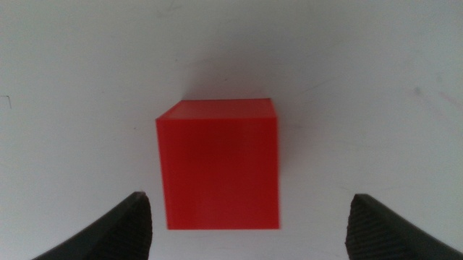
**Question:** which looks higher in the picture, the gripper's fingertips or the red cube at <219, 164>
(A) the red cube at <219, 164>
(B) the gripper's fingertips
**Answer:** (A) the red cube at <219, 164>

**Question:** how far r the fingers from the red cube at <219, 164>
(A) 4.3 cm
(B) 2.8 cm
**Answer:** (B) 2.8 cm

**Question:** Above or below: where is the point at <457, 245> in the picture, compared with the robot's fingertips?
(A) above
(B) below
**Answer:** (B) below

